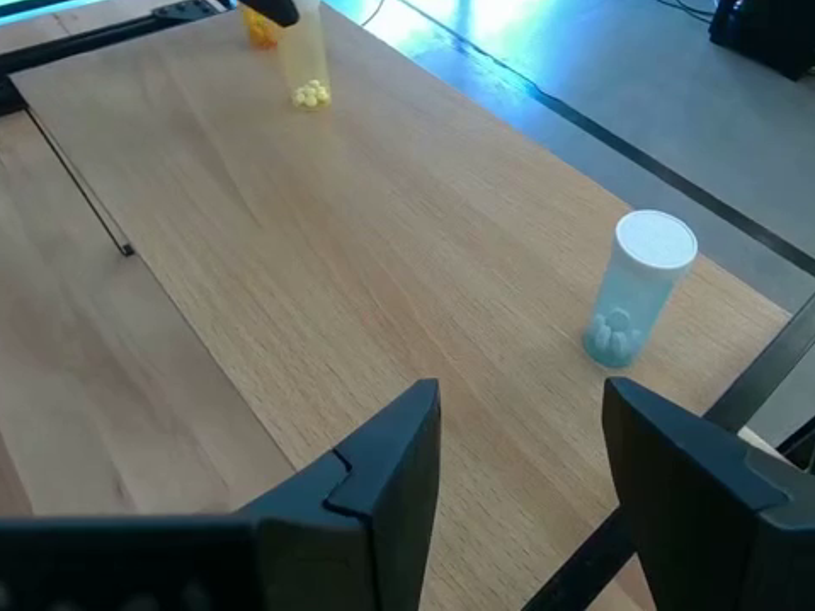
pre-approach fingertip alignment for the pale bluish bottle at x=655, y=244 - Right: 45 millimeters / up: 13 millimeters.
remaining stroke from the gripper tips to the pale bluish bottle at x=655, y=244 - 74 millimeters.
